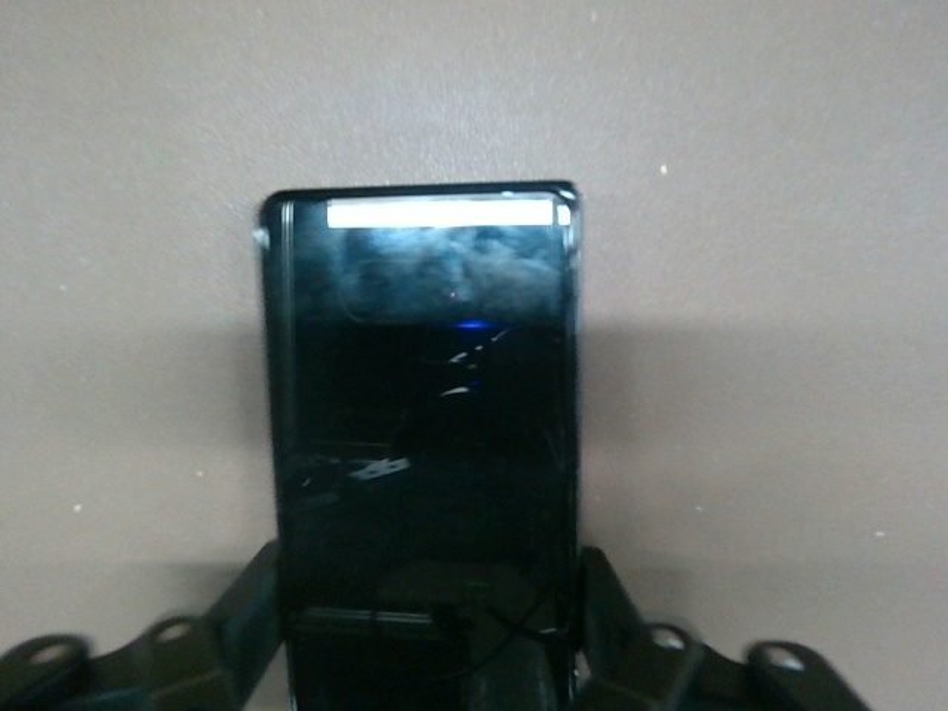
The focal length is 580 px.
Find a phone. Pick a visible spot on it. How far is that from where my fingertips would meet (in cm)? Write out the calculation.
Where the fingertips would meet: pixel (440, 566), depth ≈ 16.4 cm
Phone: pixel (422, 304), depth ≈ 12.1 cm
Ahead = object depth - fingertip depth = 12.1 - 16.4 = -4.3 cm
Right of the fingertips ≈ -0.1 cm
Down from the fingertips ≈ -7.1 cm
Total distance = sqrt(ahead^2 + right^2 + down^2) = sqrt((-4.3)^2 + (-0.1)^2 + (-7.1)^2) = 8.3 cm
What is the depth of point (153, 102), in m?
0.13
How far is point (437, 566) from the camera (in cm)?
12.8
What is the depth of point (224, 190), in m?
0.13
